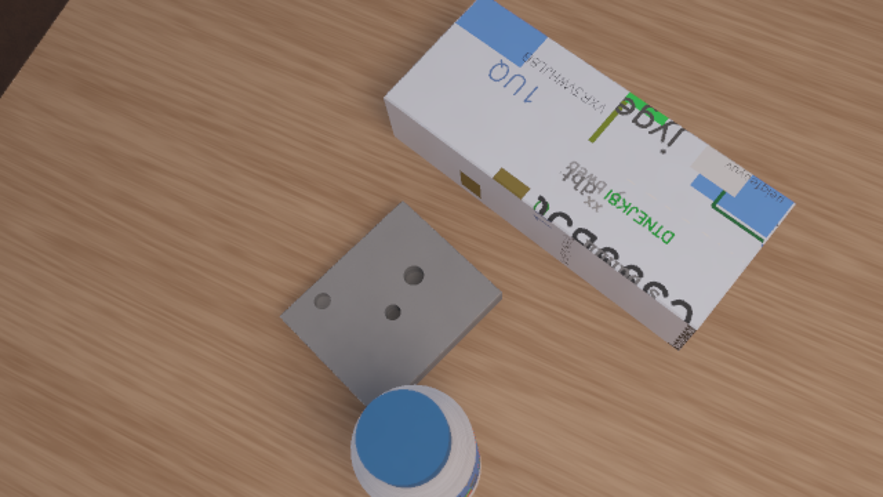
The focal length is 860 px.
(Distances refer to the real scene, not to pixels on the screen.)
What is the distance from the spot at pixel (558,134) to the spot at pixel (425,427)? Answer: 154 millimeters.
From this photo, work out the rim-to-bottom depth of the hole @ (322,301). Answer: 5 millimeters.
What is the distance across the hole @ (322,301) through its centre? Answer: 8 millimeters.
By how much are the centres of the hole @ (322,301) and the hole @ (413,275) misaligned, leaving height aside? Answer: 42 millimeters.
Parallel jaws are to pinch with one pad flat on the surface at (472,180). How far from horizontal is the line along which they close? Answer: 0 degrees.
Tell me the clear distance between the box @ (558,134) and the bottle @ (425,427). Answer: 85 millimeters.
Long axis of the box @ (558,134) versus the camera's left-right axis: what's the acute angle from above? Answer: 41 degrees.
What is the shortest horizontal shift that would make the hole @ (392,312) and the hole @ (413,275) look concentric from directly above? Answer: 19 millimeters.
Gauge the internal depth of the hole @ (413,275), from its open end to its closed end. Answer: 10 millimeters.
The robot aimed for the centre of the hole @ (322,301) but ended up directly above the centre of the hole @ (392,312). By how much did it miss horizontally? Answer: 32 millimeters.
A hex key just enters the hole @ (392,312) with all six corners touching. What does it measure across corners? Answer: 7 millimeters.
